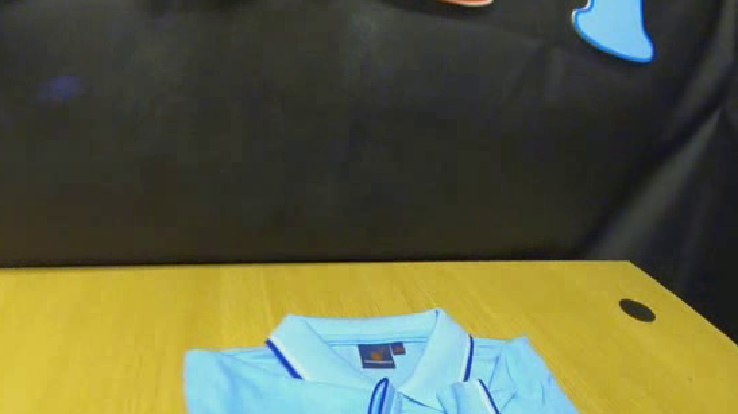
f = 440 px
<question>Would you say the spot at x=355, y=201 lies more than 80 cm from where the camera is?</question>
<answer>No</answer>
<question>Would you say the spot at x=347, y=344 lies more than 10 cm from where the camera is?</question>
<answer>Yes</answer>
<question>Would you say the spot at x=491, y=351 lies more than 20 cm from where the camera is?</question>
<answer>Yes</answer>
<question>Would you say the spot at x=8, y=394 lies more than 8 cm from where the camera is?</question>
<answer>Yes</answer>
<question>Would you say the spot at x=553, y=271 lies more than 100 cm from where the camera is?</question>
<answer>No</answer>
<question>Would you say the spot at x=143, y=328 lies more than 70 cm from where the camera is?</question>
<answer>No</answer>
